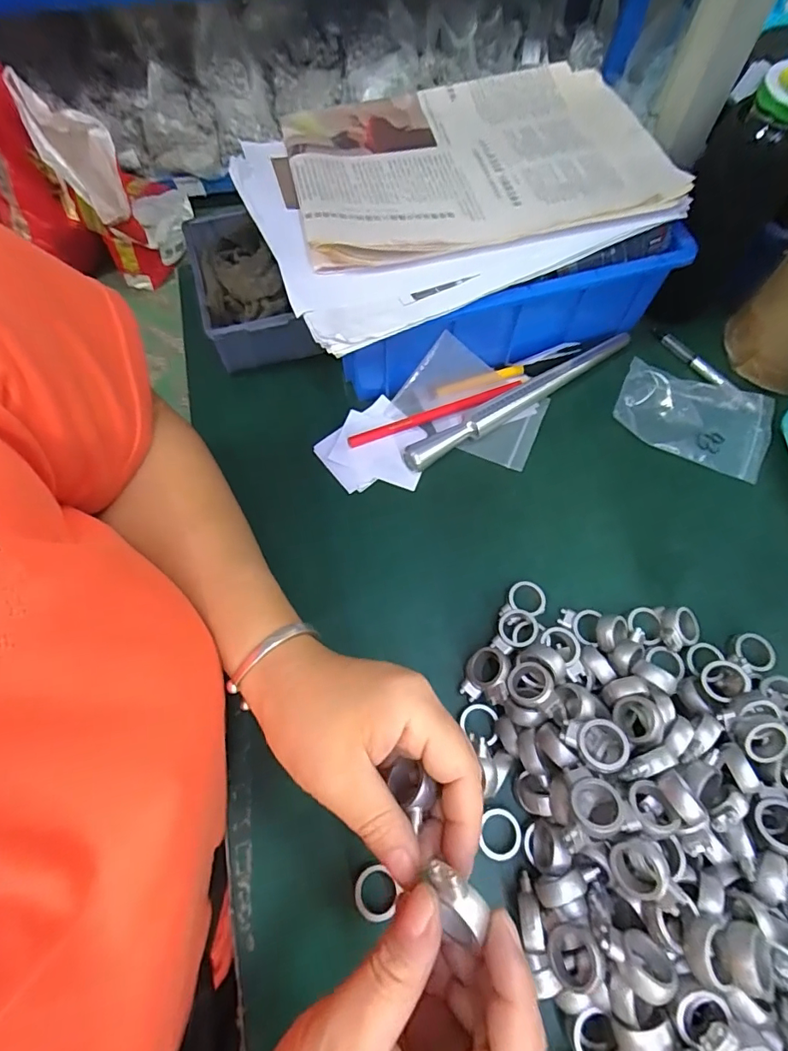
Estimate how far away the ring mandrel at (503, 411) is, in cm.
40.2
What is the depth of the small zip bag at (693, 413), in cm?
39.9
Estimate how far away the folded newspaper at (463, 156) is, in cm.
38.2
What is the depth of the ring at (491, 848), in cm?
27.9
